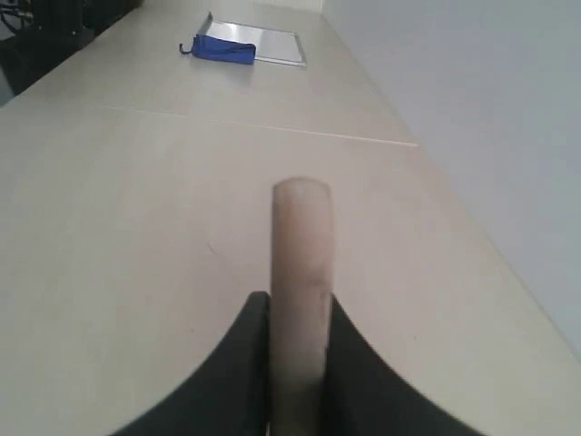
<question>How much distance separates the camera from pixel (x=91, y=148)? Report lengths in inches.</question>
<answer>~24.9 inches.</answer>
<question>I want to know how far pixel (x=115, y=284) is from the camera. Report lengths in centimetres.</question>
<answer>~41.9 centimetres.</answer>
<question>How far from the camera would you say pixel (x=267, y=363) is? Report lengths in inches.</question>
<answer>~3.8 inches.</answer>
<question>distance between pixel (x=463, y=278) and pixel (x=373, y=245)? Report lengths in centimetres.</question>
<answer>~10.5 centimetres.</answer>
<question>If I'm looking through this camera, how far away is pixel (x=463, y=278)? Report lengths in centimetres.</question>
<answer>~50.5 centimetres.</answer>
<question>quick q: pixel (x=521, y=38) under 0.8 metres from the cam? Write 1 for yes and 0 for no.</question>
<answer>1</answer>
